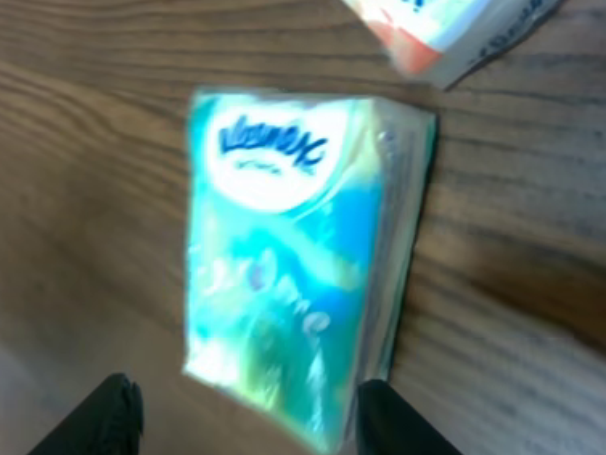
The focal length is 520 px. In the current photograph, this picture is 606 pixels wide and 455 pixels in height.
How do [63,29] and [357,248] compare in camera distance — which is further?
[63,29]

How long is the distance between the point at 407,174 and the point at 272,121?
1.19 inches

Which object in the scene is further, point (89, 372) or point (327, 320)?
point (89, 372)

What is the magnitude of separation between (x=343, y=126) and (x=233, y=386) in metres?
0.070

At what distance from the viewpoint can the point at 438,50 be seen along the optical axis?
0.298 feet

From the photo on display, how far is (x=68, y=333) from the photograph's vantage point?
24.0 centimetres

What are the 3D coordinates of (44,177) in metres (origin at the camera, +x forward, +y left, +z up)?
(0.232, 0.120, 0.023)

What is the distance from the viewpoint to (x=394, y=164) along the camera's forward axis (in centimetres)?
10.4

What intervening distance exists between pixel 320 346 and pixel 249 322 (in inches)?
0.77

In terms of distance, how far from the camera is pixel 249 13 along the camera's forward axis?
14.5 cm

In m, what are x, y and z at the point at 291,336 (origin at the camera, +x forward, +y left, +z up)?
(0.114, 0.003, -0.024)

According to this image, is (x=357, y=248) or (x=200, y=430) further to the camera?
(x=200, y=430)

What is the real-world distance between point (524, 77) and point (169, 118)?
0.364ft

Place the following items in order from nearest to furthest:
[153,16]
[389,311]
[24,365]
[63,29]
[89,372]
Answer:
[389,311], [153,16], [63,29], [89,372], [24,365]

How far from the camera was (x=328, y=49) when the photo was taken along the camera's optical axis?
0.132m

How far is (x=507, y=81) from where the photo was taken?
108 mm

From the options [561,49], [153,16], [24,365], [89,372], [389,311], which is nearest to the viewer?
[561,49]

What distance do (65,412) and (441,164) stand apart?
0.229 meters

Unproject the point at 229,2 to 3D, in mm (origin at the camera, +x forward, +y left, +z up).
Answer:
(149, 22, 66)

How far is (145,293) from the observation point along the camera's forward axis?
196mm

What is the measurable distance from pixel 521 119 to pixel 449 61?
22 mm

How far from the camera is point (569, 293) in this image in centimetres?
10.8

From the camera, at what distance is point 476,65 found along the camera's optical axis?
0.107 meters
